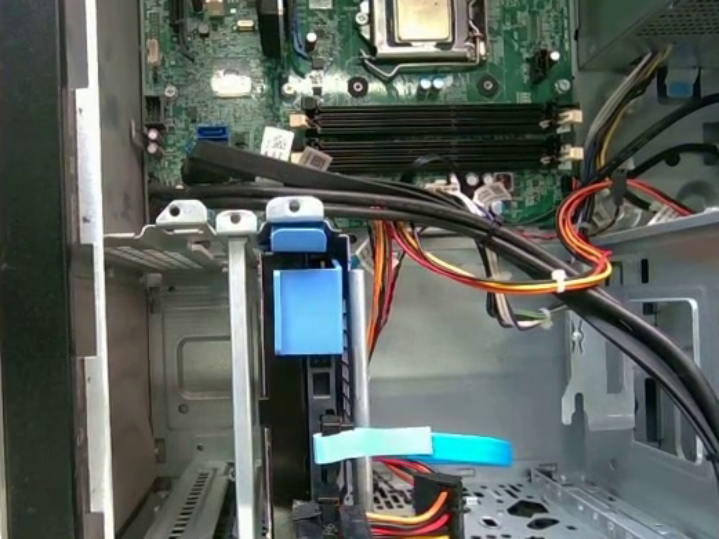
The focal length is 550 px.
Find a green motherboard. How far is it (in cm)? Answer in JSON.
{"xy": [209, 76], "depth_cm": 30.5}
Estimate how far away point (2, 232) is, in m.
0.146
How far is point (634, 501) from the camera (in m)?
0.273
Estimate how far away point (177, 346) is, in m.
0.316
